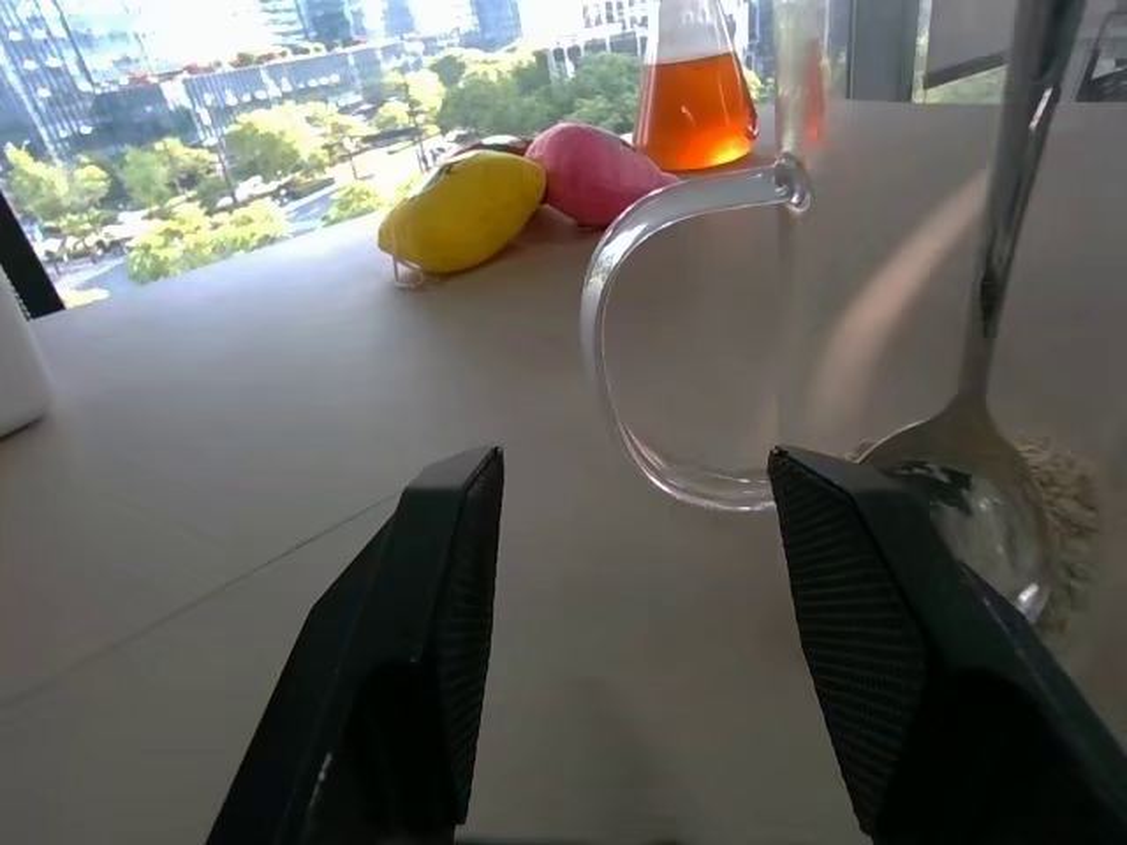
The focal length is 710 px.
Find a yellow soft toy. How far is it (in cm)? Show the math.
Pixel: (455, 220)
Edge pixels: (409, 262), (522, 159)
Apparent span = sqrt((522 - 409)^2 + (262 - 159)^2) = 153 px
Real span: about 8.0 cm
Distance = focal length * real span / apparent span = 710 * 8.0 / 153 = 37.1 cm
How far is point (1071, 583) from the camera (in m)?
0.13
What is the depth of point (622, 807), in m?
0.10
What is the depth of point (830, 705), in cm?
7.9
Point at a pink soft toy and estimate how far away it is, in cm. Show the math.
Pixel: (596, 175)
Edge pixels: (569, 214), (619, 139)
Apparent span = sqrt((619 - 569)^2 + (214 - 139)^2) = 90 px
Real span: about 4.7 cm
Distance = focal length * real span / apparent span = 710 * 4.7 / 90 = 37.1 cm
